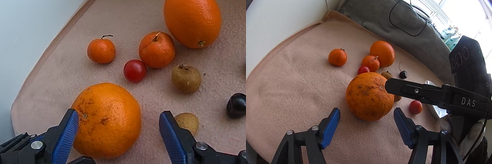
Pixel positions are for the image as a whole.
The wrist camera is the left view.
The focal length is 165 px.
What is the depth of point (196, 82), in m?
0.137
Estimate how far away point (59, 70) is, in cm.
26.6
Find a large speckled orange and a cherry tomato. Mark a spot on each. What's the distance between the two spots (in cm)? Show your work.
Large speckled orange: at (108, 120), depth ≈ 12.4 cm
Cherry tomato: at (135, 70), depth ≈ 17.7 cm
Difference in the image plane ≈ 4.7 cm
Depth difference = 17.7 − 12.4 = 5.3 cm
Distance = √(difference in the image plane² + depth difference²) = √(4.7² + 5.3²) = 7.1 cm
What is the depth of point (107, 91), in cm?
13.8
